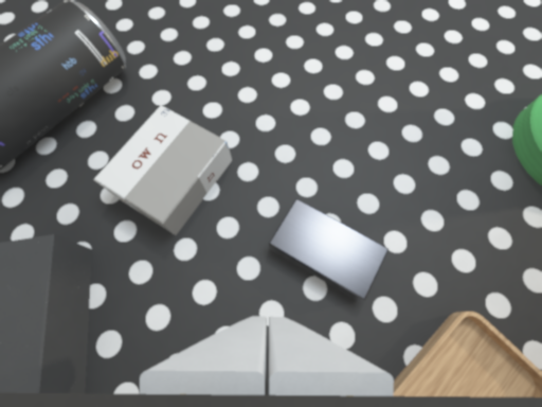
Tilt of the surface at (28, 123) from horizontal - 87 deg
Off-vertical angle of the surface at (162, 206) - 90 deg
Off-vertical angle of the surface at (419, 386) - 90 deg
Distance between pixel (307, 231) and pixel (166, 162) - 97 mm
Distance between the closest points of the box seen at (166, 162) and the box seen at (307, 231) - 56 mm
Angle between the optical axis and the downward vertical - 21 deg
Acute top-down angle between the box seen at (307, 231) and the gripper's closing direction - 31 deg
